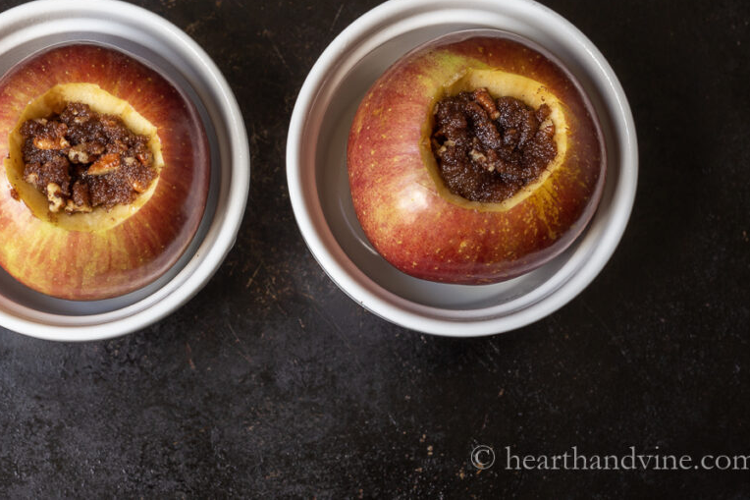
| viewer distance to the ceramic ramekin located at [332, 181] | 34.4 centimeters |
| the baked apple located at [85, 173] depth from viewpoint | 27.9 centimeters |
| the surface at [81, 203] distance to camera | 27.8 centimeters |
| the surface at [269, 199] distance from lens | 35.2 centimeters |
| depth reading for the surface at [400, 372] | 35.3 centimeters |
| spatial distance the surface at [81, 203] to the baked apple located at [85, 173] | 0.9 centimeters |
| the surface at [44, 263] range from camera | 28.1 centimeters |
